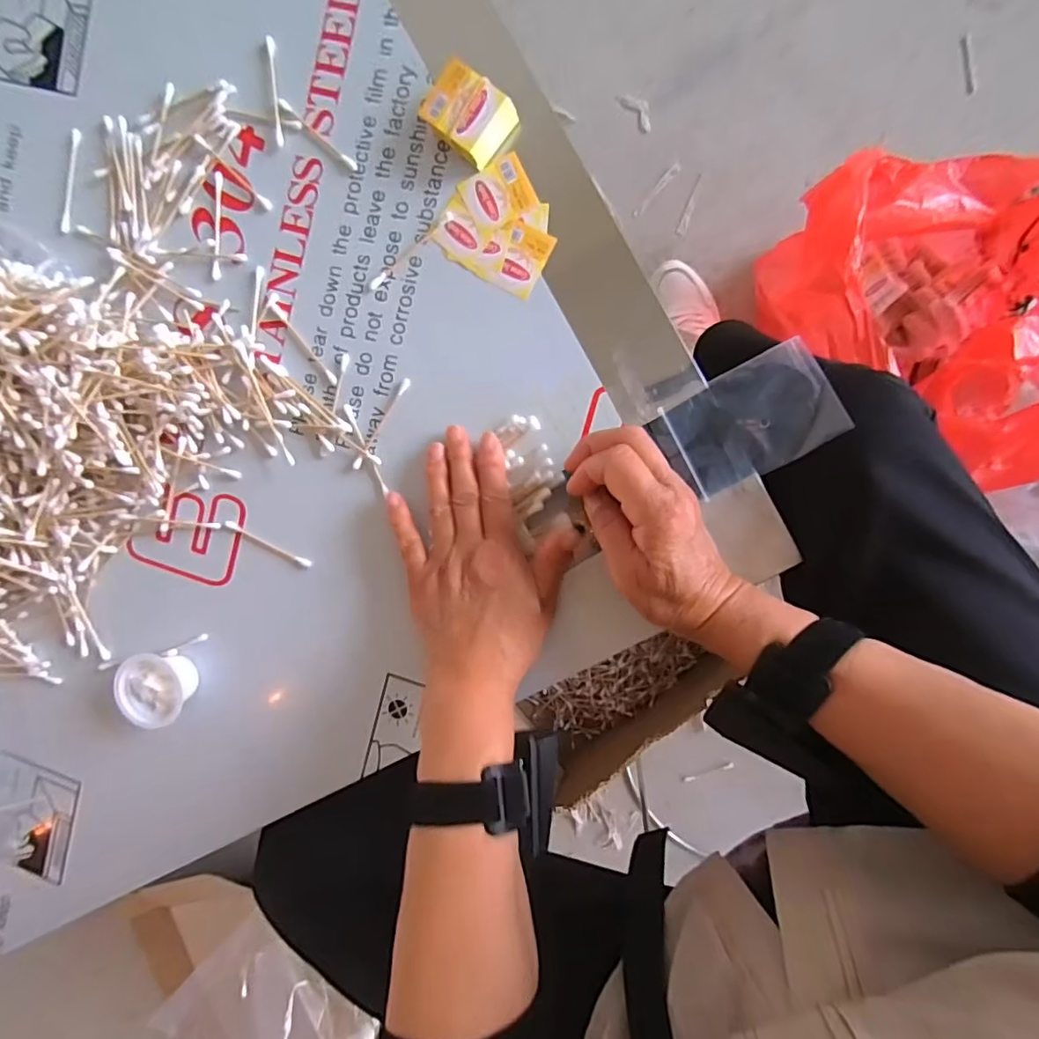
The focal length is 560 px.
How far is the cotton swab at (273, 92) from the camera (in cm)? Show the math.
Edges: (268, 35), (280, 148)
Physical size ≈ 7.8 cm
Apparent size = √((280 − 268)² + (148 − 35)²) = 114 px
Distance from the camera = focal length × physical size / apparent size = 560 × 7.8 / 114 = 38.3 cm
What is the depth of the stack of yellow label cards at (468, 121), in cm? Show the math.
Edges: (432, 83), (505, 146)
Physical size ≈ 6.2 cm
Apparent size = √((505 − 432)² + (146 − 83)²) = 96 px
Distance from the camera = focal length × physical size / apparent size = 560 × 6.2 / 96 = 36.2 cm
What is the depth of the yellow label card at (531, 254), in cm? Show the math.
Edges: (538, 228), (507, 290)
Physical size ≈ 4.6 cm
Apparent size = √((538 − 507)² + (290 − 228)²) = 69 px
Distance from the camera = focal length × physical size / apparent size = 560 × 4.6 / 69 = 37.3 cm
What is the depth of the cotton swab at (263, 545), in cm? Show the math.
Edges: (224, 525), (311, 567)
Physical size ≈ 7.1 cm
Apparent size = √((311 − 224)² + (567 − 525)²) = 97 px
Distance from the camera = focal length × physical size / apparent size = 560 × 7.1 / 97 = 41.0 cm
